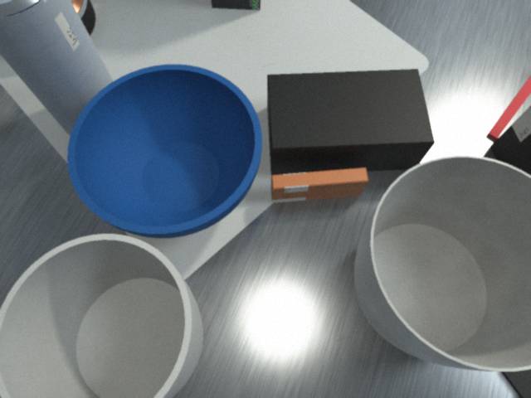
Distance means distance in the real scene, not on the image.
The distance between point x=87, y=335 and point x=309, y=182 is 18 cm.
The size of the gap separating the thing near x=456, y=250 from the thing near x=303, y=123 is 4 cm.
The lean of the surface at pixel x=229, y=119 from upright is 29°.
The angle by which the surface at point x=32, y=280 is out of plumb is 1°.
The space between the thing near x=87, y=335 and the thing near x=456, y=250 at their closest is 9 cm.
